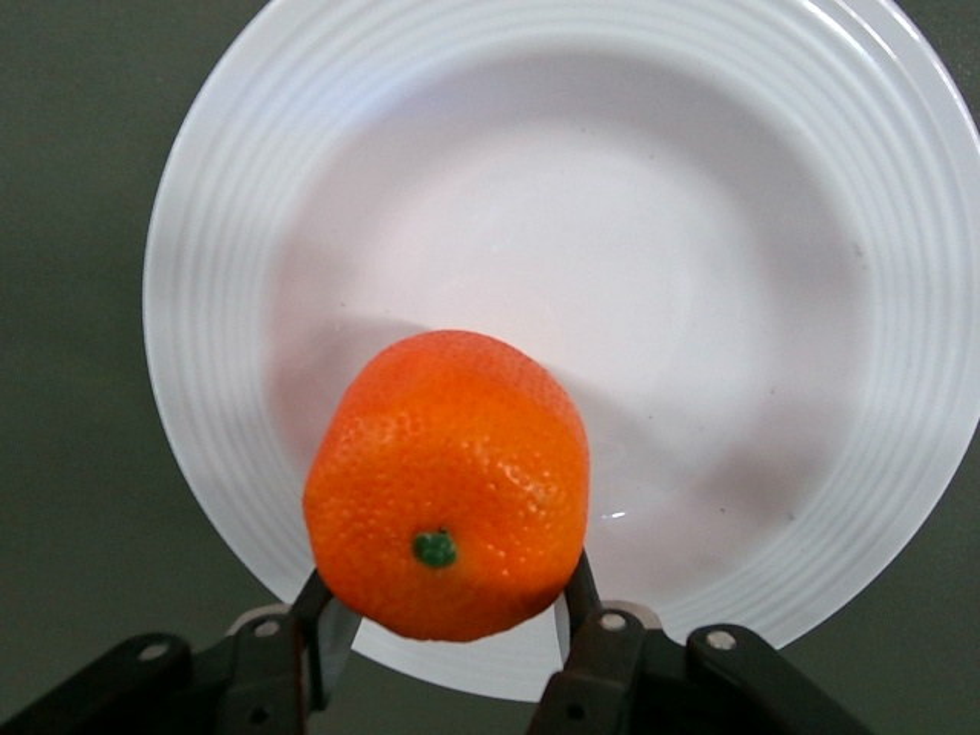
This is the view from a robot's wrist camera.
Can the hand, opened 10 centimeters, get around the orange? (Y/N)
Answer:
Y
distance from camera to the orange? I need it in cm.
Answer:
11.7 centimeters
